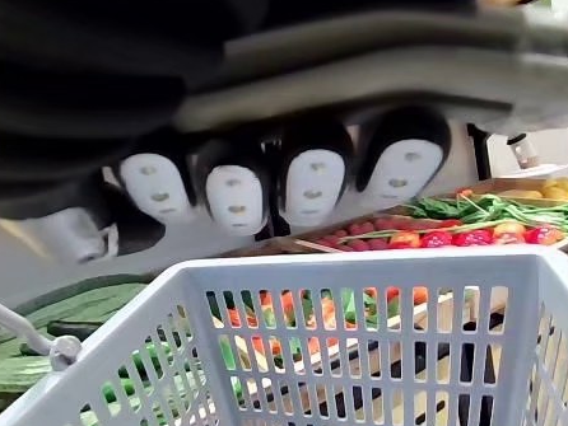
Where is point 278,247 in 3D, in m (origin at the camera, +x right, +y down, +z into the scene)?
(-0.014, 0.080, 0.888)

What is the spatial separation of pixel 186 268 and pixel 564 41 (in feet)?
0.821

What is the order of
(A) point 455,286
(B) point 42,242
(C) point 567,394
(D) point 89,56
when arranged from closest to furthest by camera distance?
(D) point 89,56
(B) point 42,242
(C) point 567,394
(A) point 455,286

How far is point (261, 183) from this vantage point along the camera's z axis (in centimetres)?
8.1

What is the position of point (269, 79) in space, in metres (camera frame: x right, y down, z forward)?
(-0.003, -0.024, 0.072)

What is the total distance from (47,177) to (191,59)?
0.109 ft

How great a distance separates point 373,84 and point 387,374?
10.03 inches

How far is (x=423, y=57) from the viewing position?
7.4 cm

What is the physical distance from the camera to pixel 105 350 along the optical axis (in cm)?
21.1

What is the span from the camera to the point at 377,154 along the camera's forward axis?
10.1 centimetres

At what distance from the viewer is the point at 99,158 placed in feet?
0.221

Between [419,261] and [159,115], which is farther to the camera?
[419,261]

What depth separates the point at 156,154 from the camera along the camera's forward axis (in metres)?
0.073

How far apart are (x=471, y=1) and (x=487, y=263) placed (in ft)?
0.706

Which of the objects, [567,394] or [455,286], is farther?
[455,286]

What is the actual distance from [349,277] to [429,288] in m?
0.051

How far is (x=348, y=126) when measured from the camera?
0.086m

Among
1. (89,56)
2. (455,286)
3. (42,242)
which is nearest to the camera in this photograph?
(89,56)

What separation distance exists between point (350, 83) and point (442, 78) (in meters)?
0.028

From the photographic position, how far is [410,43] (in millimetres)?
71

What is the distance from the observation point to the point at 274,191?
90 millimetres

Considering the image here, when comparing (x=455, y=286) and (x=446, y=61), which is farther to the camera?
(x=455, y=286)

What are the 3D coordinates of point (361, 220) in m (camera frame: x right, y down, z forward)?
(0.198, 0.021, 1.024)
